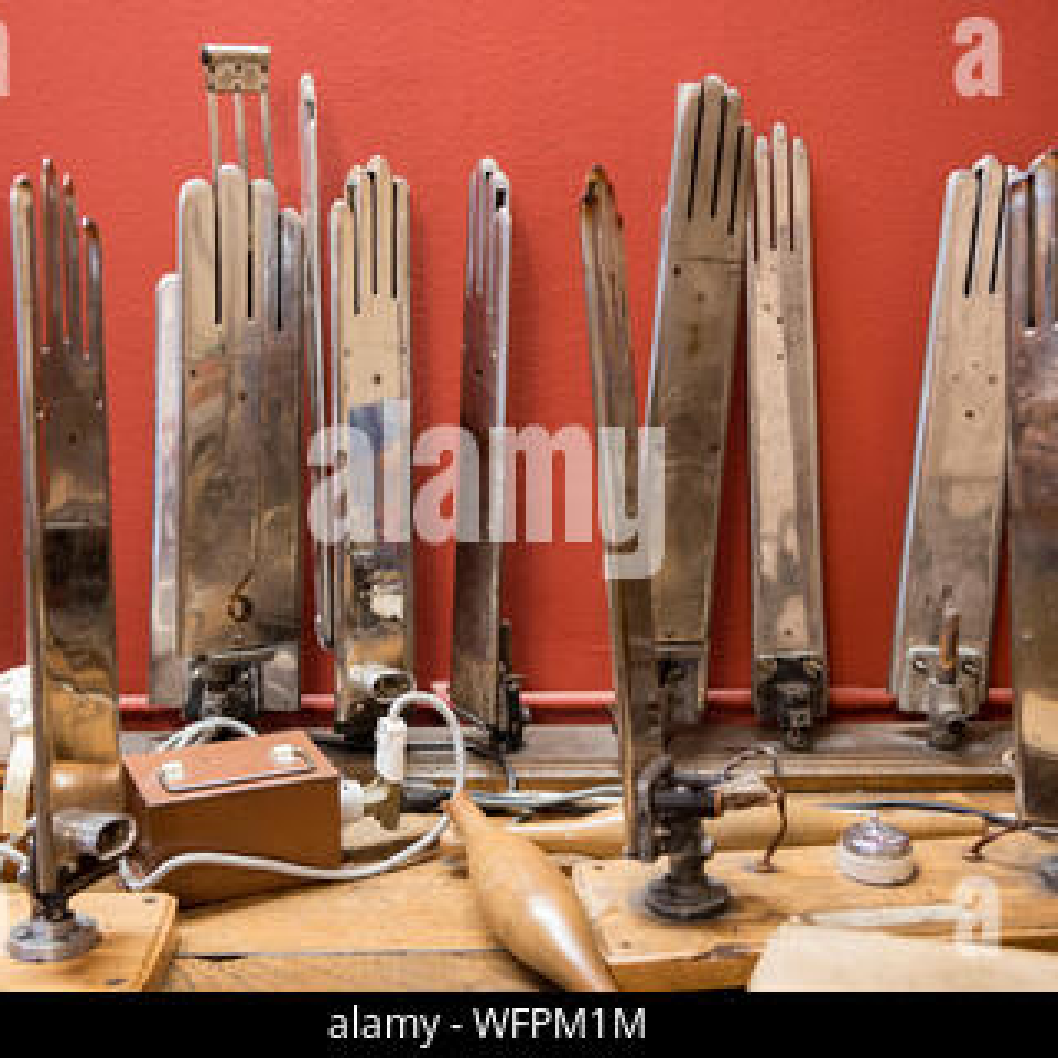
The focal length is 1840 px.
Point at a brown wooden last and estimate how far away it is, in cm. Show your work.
Pixel: (530, 904)
Edge pixels: (451, 801), (596, 990)
Size in pixels = sqrt((596 - 451)**2 + (990 - 801)**2) = 238 px
Physical size ~ 18.0 cm
Distance = focal length * physical size / size in pixels = 1840 * 18.0 / 238 = 139.2 cm
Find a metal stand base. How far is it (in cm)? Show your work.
Pixel: (54, 937)
Edge pixels: (8, 943), (100, 934)
Size in pixels = sqrt((100 - 8)**2 + (943 - 934)**2) = 92 px
Physical size ~ 6.8 cm
Distance = focal length * physical size / size in pixels = 1840 * 6.8 / 92 = 136.0 cm
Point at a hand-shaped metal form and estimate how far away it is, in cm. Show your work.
Pixel: (64, 560)
Edge pixels: (44, 163), (77, 950)
Size in pixels = sqrt((77 - 44)**2 + (950 - 163)**2) = 788 px
Physical size ~ 56.4 cm
Distance = focal length * physical size / size in pixels = 1840 * 56.4 / 788 = 131.7 cm
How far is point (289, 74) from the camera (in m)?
1.82
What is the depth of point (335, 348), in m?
1.77
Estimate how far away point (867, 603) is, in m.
1.89
